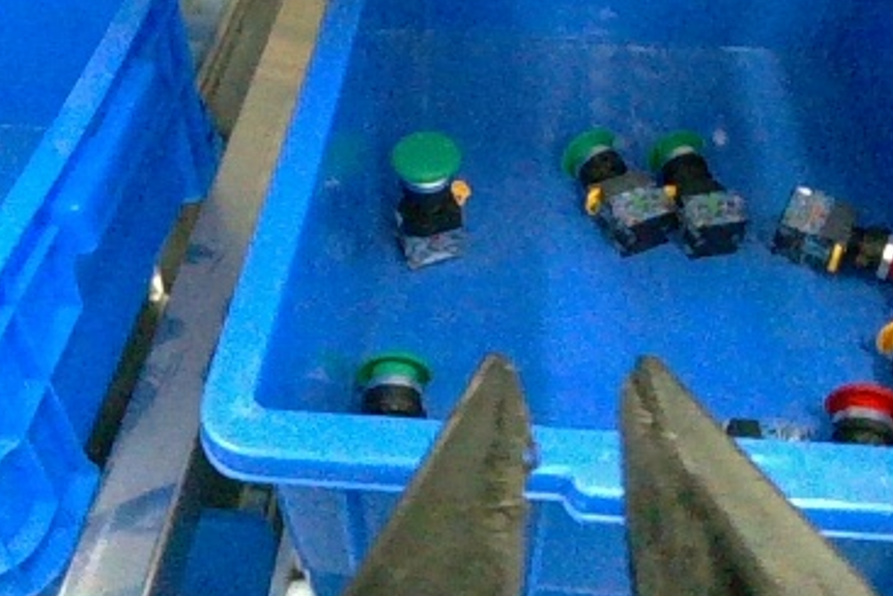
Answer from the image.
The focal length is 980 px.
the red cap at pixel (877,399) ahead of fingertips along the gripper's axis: 0.27 m.
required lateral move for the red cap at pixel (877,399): Right.
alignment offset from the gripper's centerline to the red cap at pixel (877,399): Right by 0.18 m, then down by 0.25 m.
